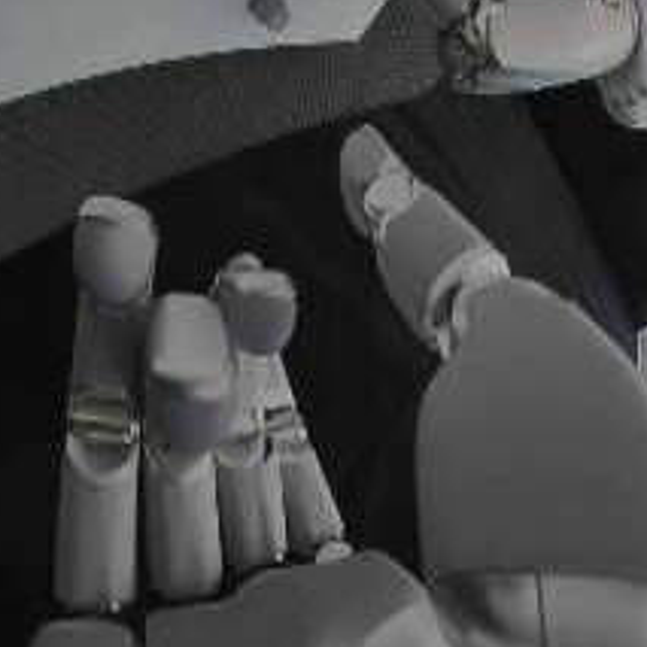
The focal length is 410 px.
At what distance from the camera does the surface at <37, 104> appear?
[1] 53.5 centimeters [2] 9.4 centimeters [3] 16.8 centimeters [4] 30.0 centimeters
[3] 16.8 centimeters

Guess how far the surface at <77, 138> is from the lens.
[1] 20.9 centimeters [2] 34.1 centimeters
[1] 20.9 centimeters

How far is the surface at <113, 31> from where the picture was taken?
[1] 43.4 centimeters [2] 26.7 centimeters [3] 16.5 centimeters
[3] 16.5 centimeters

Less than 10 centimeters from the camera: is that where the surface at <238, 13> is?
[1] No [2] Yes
[1] No

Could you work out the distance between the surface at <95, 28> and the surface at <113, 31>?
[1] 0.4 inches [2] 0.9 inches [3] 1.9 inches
[1] 0.4 inches

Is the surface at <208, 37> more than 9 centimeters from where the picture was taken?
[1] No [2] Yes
[2] Yes

